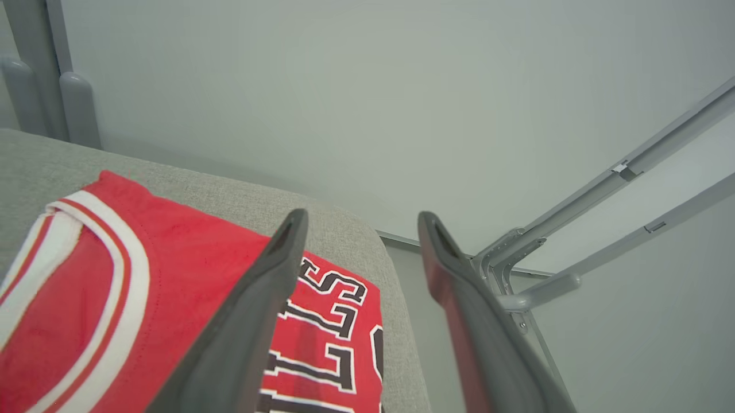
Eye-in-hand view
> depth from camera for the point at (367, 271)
27.2 centimetres
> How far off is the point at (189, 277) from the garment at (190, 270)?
0.5 centimetres
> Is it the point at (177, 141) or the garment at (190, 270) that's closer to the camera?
the garment at (190, 270)
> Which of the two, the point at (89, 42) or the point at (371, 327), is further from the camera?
the point at (89, 42)
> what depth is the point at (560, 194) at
67.4 centimetres
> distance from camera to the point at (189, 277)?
16.0 centimetres
